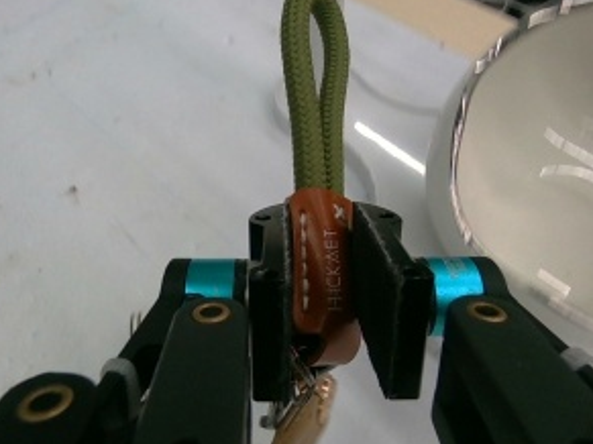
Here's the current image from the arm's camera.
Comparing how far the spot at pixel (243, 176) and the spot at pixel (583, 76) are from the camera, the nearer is the spot at pixel (583, 76).
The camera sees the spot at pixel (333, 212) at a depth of 0.105 meters.
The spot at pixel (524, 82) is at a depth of 0.195 meters.
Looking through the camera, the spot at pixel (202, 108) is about 0.288 meters away.
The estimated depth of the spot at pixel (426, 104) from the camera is 0.270 meters.
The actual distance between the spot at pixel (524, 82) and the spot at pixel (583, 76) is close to 0.021 meters.
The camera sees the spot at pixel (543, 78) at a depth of 0.192 meters.
